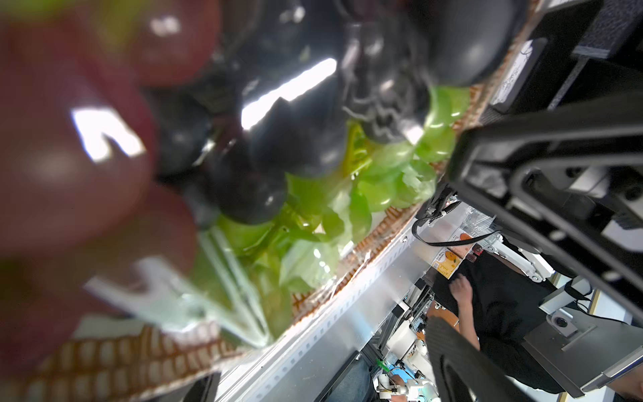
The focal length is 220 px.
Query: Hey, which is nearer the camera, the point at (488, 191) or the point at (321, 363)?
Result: point at (488, 191)
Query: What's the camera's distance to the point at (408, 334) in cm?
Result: 89.6
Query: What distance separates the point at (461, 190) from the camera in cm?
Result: 6.3
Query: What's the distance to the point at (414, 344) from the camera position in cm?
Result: 92.0
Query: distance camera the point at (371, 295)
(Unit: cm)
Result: 36.8
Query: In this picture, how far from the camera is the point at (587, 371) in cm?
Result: 50.4
